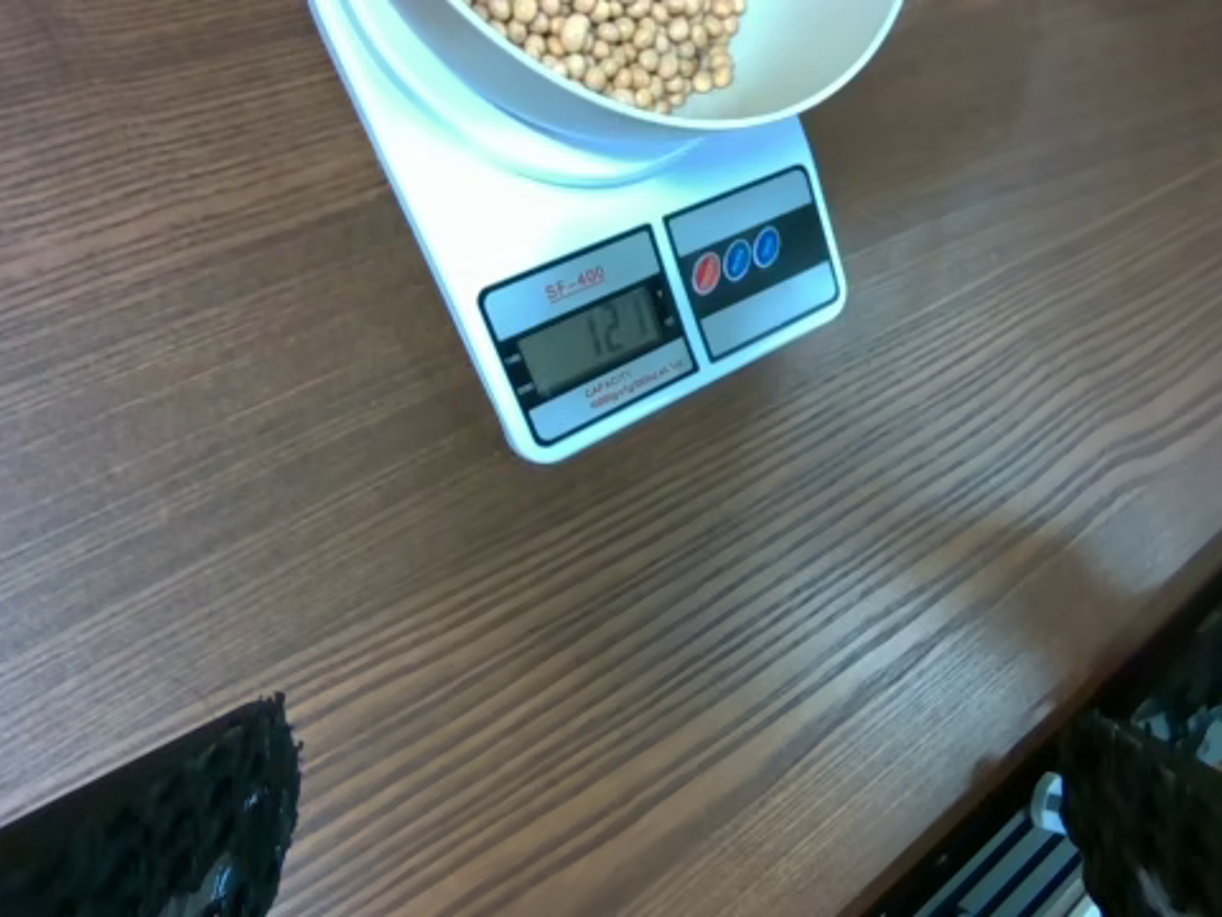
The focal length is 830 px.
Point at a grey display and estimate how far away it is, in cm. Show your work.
Pixel: (604, 332)
Edge pixels: (530, 369), (653, 308)
Apparent size = √((653 − 530)² + (369 − 308)²) = 137 px
Real size ≈ 4.9 cm
Distance from the camera = focal length × real size / apparent size = 830 × 4.9 / 137 = 29.7 cm
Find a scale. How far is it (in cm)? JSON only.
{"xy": [632, 258], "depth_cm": 28.3}
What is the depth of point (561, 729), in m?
0.298
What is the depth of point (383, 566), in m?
0.266
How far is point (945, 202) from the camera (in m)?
0.379
